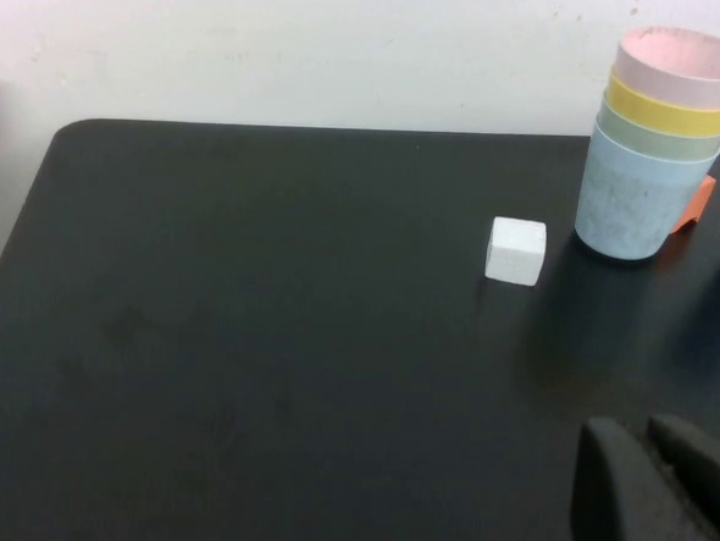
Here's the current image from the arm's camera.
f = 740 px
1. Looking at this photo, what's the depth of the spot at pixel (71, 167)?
55.1 cm
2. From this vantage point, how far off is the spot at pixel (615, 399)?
41.2 cm
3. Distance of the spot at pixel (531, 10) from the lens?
59.2 cm
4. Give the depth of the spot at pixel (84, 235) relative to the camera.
48.8 cm
